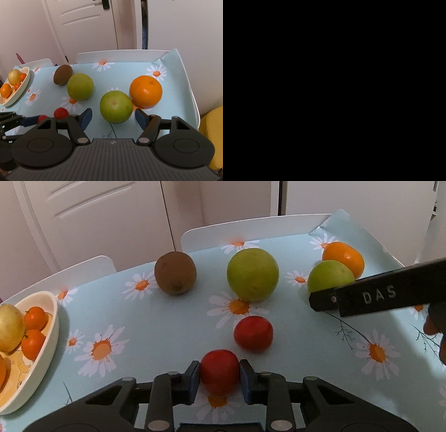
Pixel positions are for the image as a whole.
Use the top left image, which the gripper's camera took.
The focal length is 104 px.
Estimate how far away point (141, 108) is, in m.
0.186
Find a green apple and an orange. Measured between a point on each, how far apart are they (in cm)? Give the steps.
Green apple: at (116, 106), depth ≈ 14.2 cm
Orange: at (146, 93), depth ≈ 16.1 cm
Difference in the image plane ≈ 5.2 cm
Depth difference = 16.1 − 14.2 = 1.9 cm
Straight-line distance = √(difference in the image plane² + depth difference²) = √(5.2² + 1.9²) = 5.5 cm
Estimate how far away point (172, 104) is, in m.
0.176
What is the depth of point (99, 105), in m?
0.204
